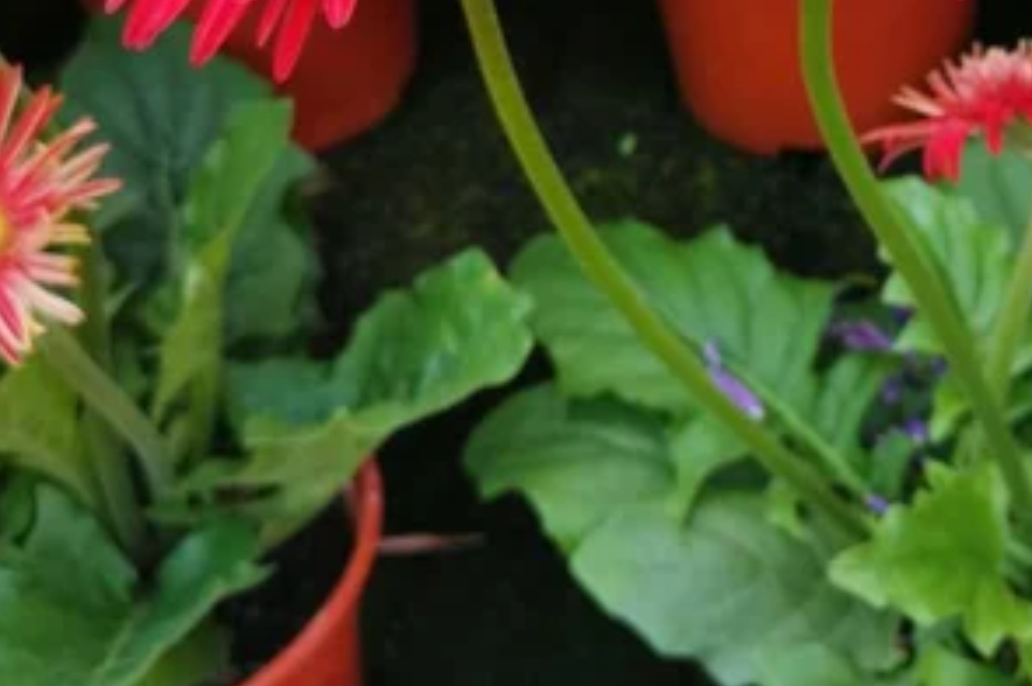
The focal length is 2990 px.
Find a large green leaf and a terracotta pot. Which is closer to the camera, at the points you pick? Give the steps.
Large green leaf: at (669, 544), depth ≈ 55.3 cm
Terracotta pot: at (330, 54), depth ≈ 67.1 cm
Comparison: 55.3 < 67.1
Closer to the camera: large green leaf
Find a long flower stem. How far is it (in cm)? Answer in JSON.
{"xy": [599, 250], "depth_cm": 46.7}
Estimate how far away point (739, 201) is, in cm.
67.8
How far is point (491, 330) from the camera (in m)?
0.53
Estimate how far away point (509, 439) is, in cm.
58.0
